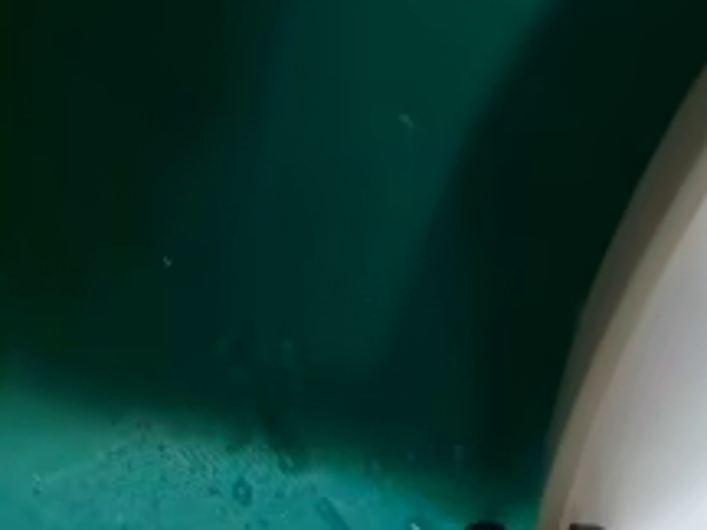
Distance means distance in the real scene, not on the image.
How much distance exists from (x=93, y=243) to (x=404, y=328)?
2.6 centimetres

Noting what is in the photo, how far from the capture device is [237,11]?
0.077m

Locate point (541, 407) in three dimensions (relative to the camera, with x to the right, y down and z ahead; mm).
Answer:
(17, 13, 96)

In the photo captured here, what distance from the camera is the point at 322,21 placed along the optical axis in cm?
7.7

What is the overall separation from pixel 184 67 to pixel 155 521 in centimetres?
4.3

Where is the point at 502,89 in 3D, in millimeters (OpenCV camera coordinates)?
(11, -13, 80)

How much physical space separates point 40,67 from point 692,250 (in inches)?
2.02

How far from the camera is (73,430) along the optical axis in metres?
0.094

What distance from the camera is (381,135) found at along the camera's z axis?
82 mm

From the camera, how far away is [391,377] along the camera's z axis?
94mm

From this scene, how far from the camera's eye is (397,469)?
0.325 ft

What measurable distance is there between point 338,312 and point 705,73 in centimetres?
3.6

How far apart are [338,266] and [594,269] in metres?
0.021

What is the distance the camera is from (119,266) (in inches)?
3.42

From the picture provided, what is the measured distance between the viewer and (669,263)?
8.5 centimetres

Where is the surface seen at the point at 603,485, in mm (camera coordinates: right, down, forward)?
(23, 20, 95)

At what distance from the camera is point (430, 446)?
0.321 feet
